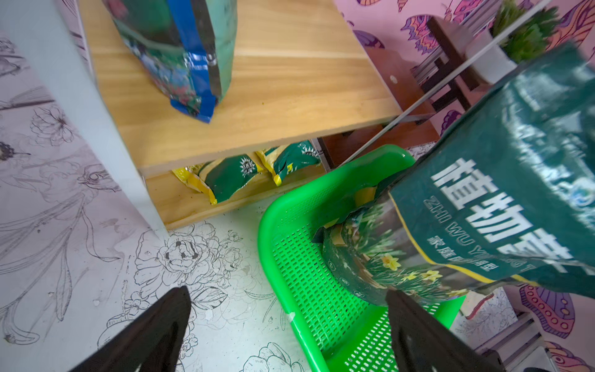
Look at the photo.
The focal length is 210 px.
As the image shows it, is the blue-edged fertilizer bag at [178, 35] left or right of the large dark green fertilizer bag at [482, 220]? left
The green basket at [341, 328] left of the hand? no
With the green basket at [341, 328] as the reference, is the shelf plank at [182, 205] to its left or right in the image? left
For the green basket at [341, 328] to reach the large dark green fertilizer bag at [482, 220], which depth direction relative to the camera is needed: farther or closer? closer
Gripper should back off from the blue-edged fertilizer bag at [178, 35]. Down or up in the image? down
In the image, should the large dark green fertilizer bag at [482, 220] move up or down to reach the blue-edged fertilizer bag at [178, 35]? up
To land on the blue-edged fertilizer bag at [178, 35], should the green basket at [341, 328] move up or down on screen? up
